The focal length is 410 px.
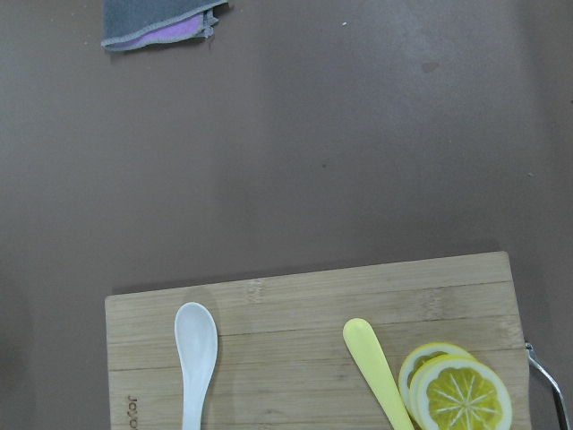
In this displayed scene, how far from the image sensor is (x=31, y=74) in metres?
0.444

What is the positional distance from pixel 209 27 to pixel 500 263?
31.8cm

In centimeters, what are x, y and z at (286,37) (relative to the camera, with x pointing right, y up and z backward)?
(-0.1, 15.6, -36.7)

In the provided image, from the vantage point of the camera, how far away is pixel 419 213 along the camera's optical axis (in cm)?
31.9

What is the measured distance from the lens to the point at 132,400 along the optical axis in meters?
0.354

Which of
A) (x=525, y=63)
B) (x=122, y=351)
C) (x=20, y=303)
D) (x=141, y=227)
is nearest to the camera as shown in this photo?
(x=525, y=63)

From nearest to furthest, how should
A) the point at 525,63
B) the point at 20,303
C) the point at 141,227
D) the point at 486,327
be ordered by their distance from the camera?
the point at 486,327, the point at 525,63, the point at 141,227, the point at 20,303

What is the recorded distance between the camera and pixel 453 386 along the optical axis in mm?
270

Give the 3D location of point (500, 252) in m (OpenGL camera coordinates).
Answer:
(0.148, -0.027, -0.287)

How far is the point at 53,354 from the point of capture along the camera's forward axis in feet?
1.300

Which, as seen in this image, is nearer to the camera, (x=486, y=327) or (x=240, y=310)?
(x=486, y=327)

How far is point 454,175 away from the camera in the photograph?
0.316m

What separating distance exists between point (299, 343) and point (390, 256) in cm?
9.7

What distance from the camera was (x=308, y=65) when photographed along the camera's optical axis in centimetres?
35.8

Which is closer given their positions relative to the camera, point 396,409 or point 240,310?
point 396,409

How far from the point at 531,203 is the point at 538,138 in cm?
4.9

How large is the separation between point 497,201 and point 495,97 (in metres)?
0.080

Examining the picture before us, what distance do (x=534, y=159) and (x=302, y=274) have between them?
0.628ft

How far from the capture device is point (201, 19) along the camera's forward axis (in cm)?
38.4

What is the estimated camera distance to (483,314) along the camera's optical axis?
0.285m

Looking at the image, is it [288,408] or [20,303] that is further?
[20,303]

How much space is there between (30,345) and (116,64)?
0.291 m

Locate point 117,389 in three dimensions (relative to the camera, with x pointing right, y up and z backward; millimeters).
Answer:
(-148, -152, -359)
